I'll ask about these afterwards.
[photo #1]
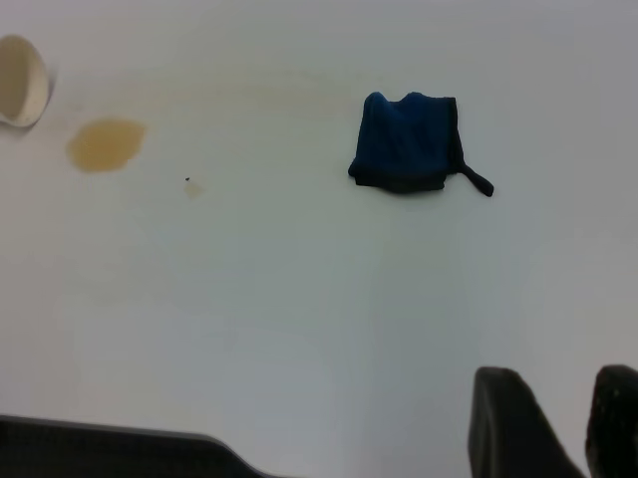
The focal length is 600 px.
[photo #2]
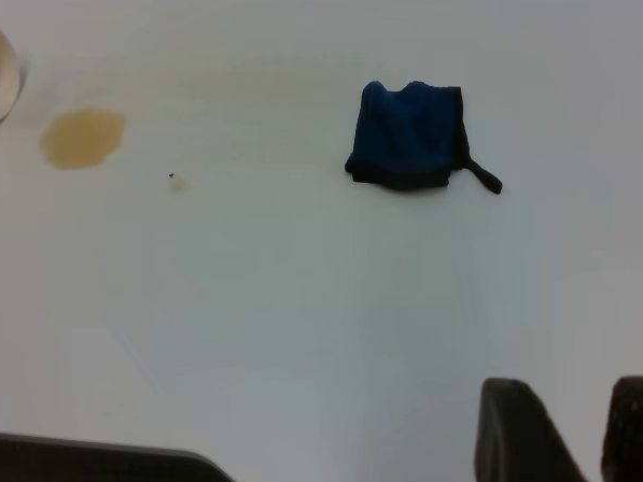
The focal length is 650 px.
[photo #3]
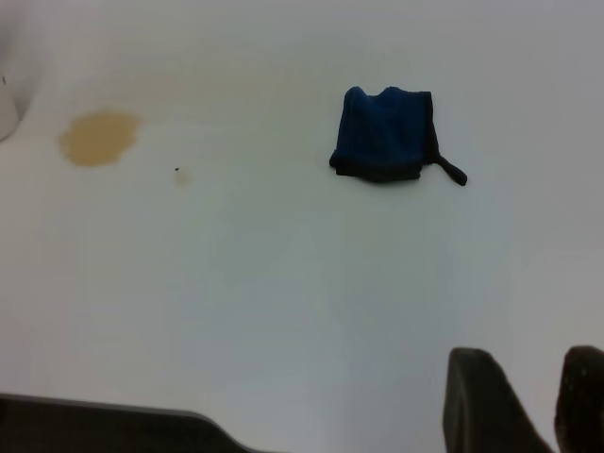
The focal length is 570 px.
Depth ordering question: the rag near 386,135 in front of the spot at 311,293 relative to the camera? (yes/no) no
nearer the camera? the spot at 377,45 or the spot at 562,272 the spot at 562,272
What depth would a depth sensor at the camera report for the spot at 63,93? 66.3 centimeters
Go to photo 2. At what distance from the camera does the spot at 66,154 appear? 61.1 centimeters
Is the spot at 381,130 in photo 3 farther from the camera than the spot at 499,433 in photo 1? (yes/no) yes
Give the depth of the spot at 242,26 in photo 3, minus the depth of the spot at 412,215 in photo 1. 15.3 centimeters
